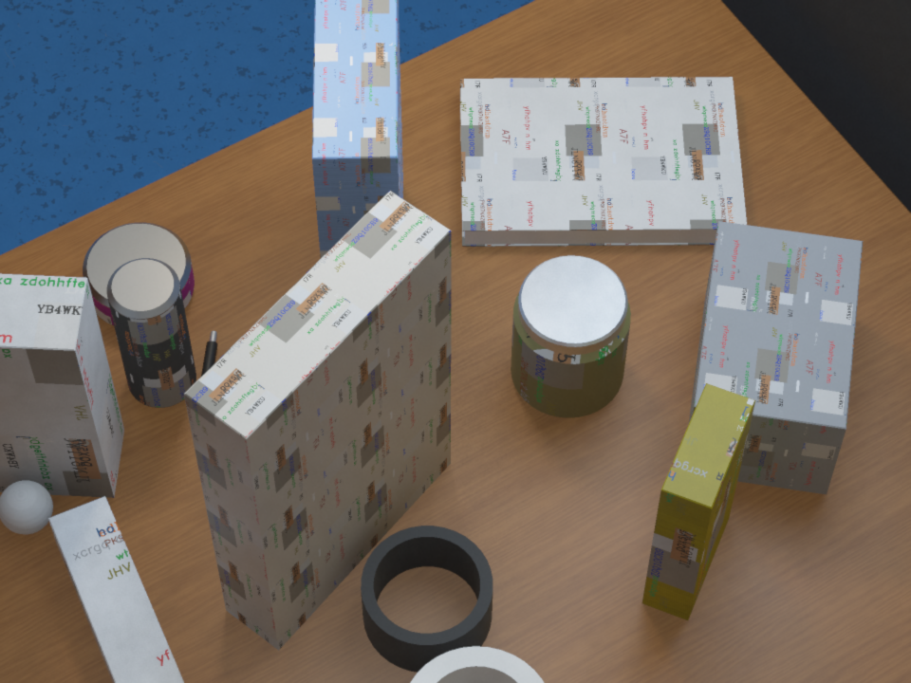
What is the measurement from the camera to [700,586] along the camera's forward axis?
1.63 metres

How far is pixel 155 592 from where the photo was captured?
163.5cm

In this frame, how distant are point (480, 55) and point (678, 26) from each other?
0.570 ft

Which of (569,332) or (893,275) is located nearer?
(569,332)

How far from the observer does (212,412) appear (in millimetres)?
1361

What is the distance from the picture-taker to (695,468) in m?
1.49

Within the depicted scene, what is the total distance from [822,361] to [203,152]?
151.5 cm

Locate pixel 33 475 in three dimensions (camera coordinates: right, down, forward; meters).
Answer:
(-0.312, 0.099, 1.653)

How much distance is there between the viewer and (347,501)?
5.102ft

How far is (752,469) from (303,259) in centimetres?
40.0

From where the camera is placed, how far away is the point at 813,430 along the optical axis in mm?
1605

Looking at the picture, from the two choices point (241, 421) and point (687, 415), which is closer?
point (241, 421)

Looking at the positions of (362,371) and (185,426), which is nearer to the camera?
(362,371)

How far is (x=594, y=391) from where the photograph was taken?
1682mm

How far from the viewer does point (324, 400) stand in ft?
4.65

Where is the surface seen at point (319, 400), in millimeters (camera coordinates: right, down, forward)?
(-86, 37, 1412)

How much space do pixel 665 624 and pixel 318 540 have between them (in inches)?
10.49
